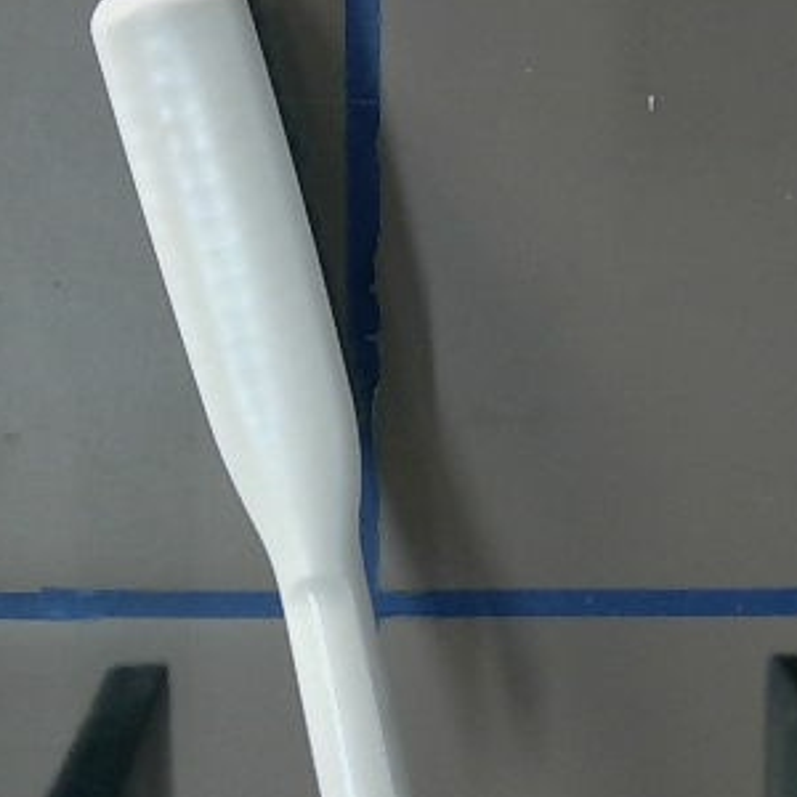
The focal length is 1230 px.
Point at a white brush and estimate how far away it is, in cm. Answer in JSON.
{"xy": [176, 35], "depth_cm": 27.7}
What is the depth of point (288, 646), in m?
0.394
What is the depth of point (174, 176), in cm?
28.7
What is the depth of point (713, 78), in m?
0.342
